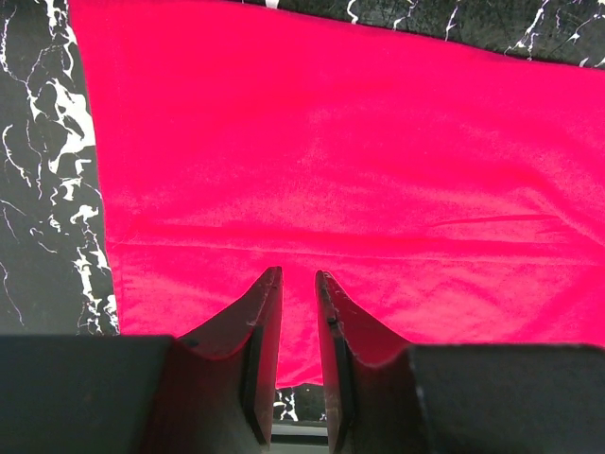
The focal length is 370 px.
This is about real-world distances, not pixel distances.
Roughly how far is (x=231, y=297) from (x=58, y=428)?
0.26 m

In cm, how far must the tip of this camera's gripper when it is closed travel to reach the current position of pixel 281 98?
10.9

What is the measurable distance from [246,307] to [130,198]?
0.17m

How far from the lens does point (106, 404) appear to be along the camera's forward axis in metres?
0.03

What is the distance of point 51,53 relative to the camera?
0.20m

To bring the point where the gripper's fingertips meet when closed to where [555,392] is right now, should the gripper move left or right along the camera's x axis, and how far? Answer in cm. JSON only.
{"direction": "right", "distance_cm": 2.3}

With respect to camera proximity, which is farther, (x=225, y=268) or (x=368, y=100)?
(x=225, y=268)

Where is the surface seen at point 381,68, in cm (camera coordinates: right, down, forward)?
(4.2, -8.7, 19.8)

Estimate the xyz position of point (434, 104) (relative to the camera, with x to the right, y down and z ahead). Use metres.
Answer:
(0.074, -0.071, 0.207)

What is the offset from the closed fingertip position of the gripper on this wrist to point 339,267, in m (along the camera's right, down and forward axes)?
(0.028, 0.007, 0.118)

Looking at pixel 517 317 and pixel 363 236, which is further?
pixel 517 317

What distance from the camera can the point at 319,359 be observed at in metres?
0.32

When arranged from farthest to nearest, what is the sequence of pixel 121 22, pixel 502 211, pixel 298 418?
1. pixel 298 418
2. pixel 502 211
3. pixel 121 22

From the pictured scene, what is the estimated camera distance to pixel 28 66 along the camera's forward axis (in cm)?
20.0

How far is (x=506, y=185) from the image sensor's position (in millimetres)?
232

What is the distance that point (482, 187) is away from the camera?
23.3 cm

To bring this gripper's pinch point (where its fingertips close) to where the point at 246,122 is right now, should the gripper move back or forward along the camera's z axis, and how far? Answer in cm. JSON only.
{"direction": "forward", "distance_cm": 6.4}

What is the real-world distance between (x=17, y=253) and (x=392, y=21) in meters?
0.29

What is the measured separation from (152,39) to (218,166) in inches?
2.98

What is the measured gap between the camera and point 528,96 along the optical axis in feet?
0.67

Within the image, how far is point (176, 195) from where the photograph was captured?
0.24 metres

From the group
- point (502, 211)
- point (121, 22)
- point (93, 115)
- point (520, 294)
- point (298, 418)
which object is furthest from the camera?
point (298, 418)

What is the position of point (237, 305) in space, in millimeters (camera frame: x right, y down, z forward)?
(-18, 21, 102)

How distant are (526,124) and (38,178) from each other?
302 mm

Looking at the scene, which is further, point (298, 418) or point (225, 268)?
point (298, 418)

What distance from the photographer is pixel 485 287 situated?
27.8 centimetres

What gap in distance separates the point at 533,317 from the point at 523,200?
0.11 m
